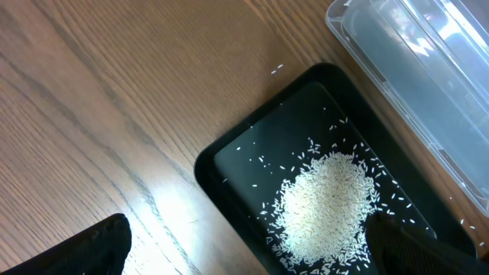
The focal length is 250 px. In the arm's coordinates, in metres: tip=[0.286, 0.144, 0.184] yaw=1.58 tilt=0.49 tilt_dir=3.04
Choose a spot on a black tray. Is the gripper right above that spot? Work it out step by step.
Black tray: at (319, 99)
Spot straight below the gripper: (235, 173)
Error right in the image ~ 0.097 m
Error up in the image ~ 0.086 m
Image right, in the arm's axes = (cos(yaw), sin(yaw)) = (cos(1.58), sin(1.58)) = (-0.009, 1.000)
Image up, in the arm's axes = (-sin(yaw), cos(yaw)) = (-1.000, -0.009)
Move = error right * image right + error up * image up = 0.097 * (-0.009, 1.000) + 0.086 * (-1.000, -0.009) = (-0.087, 0.096) m
Goal = tip + move = (0.286, 0.144) + (-0.087, 0.096) = (0.199, 0.240) m
Distance to move = sqrt((-0.087)**2 + 0.096**2) = 0.130 m
Lined up (within 0.02 m)? 0.130 >= 0.02, so no
